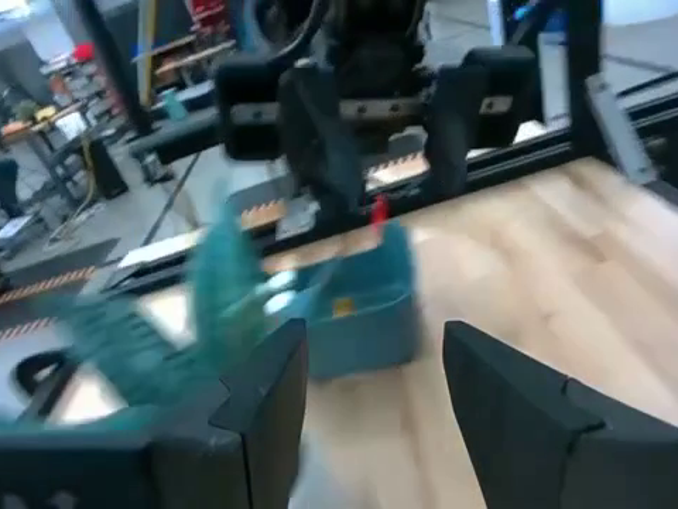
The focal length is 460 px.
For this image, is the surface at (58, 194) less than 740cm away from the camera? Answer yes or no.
yes
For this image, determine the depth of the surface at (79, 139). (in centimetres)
385.1cm
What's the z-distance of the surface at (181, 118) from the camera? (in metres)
0.971m
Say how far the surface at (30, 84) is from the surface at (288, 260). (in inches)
178.1in
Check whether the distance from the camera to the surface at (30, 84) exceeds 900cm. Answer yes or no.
no
